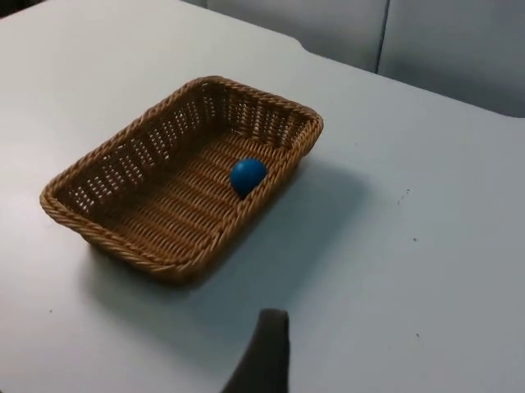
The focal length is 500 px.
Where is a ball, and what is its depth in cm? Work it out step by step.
Location: (248, 176)
Endpoints: (233, 188), (260, 161)
Span in the image = √((260 − 233)² + (188 − 161)²) = 38 px
True span ≈ 4.3 cm
Distance from the camera = focal length × true span ÷ span in the image = 500 × 4.3 ÷ 38 = 56.6 cm
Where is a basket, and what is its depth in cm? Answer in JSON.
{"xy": [184, 176], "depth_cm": 60.0}
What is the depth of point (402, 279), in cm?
50.6
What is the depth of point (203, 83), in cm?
64.7
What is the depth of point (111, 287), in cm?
49.5
